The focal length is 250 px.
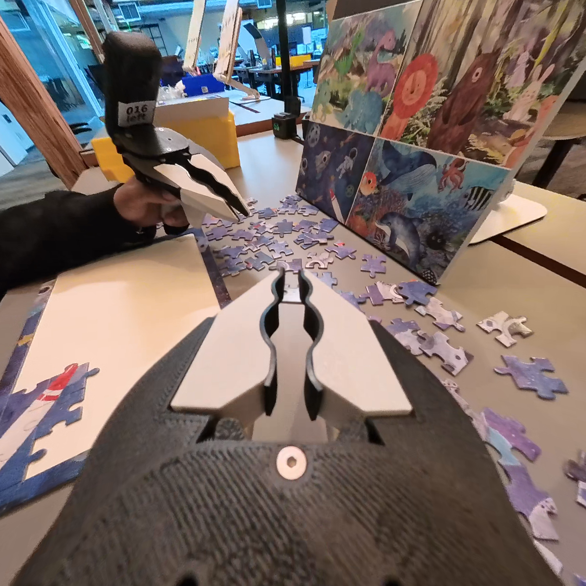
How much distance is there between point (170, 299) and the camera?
0.915 ft

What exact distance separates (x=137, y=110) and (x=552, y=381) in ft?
1.459

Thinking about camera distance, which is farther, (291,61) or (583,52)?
(291,61)

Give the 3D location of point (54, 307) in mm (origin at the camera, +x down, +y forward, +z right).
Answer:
(17, 288, -280)

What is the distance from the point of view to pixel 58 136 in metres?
1.445

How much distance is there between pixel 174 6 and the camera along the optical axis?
4822mm

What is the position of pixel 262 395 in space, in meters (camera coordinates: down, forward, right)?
(0.029, 0.070, -0.009)

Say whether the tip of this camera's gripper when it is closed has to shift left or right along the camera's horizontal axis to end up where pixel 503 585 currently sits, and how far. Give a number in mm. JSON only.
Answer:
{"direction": "right", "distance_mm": 31}

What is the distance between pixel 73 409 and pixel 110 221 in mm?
237

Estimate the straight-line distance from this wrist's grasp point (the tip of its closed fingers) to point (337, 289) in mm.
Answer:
125

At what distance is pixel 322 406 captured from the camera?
0.073m

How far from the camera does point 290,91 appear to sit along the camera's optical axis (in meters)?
1.506

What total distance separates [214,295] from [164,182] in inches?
5.00

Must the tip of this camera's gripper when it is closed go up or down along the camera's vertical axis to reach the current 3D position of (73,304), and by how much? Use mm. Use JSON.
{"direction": "down", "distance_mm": 28}

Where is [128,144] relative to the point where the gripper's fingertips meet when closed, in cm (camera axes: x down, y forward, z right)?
(-14.3, 10.8, -17.4)

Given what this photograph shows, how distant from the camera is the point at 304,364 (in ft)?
0.678

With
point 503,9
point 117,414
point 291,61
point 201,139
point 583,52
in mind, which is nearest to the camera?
point 117,414

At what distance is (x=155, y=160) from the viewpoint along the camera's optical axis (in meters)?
0.268

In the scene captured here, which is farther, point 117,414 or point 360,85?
point 360,85

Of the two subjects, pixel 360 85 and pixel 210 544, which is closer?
pixel 210 544

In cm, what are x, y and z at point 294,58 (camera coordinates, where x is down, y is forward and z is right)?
(-315.1, 329.9, 1.8)

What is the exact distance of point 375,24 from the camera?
0.889ft

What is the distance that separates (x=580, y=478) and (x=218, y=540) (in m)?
0.211

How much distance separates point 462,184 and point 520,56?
85 mm

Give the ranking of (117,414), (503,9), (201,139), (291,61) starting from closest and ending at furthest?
(117,414) < (503,9) < (201,139) < (291,61)

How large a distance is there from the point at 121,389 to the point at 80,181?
67.2 cm

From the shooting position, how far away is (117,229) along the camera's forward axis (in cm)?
33.5
